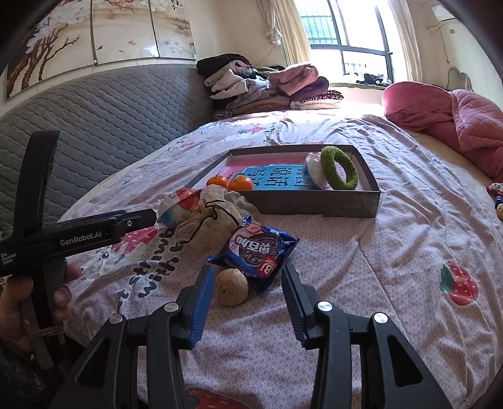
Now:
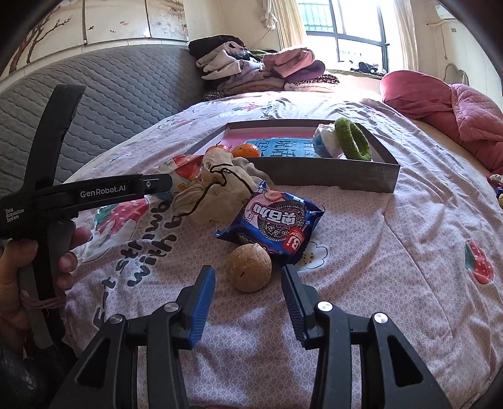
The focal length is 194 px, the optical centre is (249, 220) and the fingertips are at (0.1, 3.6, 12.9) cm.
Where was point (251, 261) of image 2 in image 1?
[230, 283]
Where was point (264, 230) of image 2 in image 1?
[243, 257]
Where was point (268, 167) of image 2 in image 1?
[259, 198]
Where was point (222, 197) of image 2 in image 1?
[214, 228]
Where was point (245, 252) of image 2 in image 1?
[226, 275]
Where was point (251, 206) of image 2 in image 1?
[234, 238]
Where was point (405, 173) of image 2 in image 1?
[392, 196]
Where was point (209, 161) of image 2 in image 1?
[205, 197]
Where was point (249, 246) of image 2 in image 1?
[230, 271]
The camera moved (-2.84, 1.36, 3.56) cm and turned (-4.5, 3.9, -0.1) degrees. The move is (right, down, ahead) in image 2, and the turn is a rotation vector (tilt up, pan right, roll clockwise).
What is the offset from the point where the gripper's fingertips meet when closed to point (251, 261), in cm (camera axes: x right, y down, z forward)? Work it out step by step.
In image 1: (230, 283)
Lens distortion: small
With the camera's turn undone = (230, 283) rotated by (4.5, -3.9, 0.1) degrees = (217, 267)
Disparity in x = 217 - 251 = -34 px
Pixels from centre = 217 - 249 = -32 px
Depth = (focal length · move right - pixels from centre · move ahead) / disparity = (194 · (-2.84) - (-32) · 3.56) / (-34) = (-550.96 - (-113.92)) / (-34) = -437.04 / (-34) = 12.9 cm
Right of the camera = (x - centre x) · depth / focal length = (251 - 249) · 12.9 / 194 = 0.1 cm
Down from the camera = (y - centre y) · depth / focal length = (261 - 220) · 12.9 / 194 = 2.7 cm
From the fingertips = (right, down, depth) - fingertips = (0.1, 2.7, 12.9) - (0.1, 3.6, 12.9) = (0.0, -0.9, 0.0) cm
If I closed now, would that point be between the fingertips? yes
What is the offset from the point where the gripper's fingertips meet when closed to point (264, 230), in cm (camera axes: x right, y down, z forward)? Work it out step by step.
In image 1: (243, 257)
Lens distortion: small
With the camera's turn undone = (243, 257) rotated by (4.5, -3.9, 0.1) degrees = (230, 242)
Disparity in x = 230 - 264 = -34 px
Pixels from centre = 230 - 249 = -19 px
Depth = (focal length · move right - pixels from centre · move ahead) / disparity = (194 · (-2.84) - (-19) · 3.56) / (-34) = (-550.96 - (-67.64)) / (-34) = -483.32 / (-34) = 14.2 cm
Right of the camera = (x - centre x) · depth / focal length = (264 - 249) · 14.2 / 194 = 1.1 cm
Down from the camera = (y - centre y) · depth / focal length = (230 - 220) · 14.2 / 194 = 0.7 cm
From the fingertips = (right, down, depth) - fingertips = (1.1, 0.7, 14.2) - (0.1, 3.6, 12.9) = (1.0, -2.9, 1.3) cm
If I closed now, would that point be between the fingertips? no
